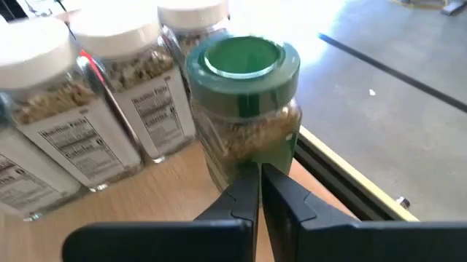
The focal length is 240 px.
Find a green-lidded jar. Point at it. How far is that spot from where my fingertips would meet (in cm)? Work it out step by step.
Where the fingertips would meet: at (260, 172), depth ≈ 10.9 cm
Green-lidded jar: at (242, 68), depth ≈ 9.4 cm
Ahead = object depth - fingertip depth = 9.4 - 10.9 = -1.5 cm
Right of the fingertips ≈ -0.9 cm
Down from the fingertips ≈ -4.4 cm
Total distance = √(ahead² + right² + down²) = √((-1.5)² + (-0.9)² + (-4.4)²) = 4.7 cm
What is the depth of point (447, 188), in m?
1.031
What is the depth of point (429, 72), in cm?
154.8
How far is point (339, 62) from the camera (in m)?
1.657
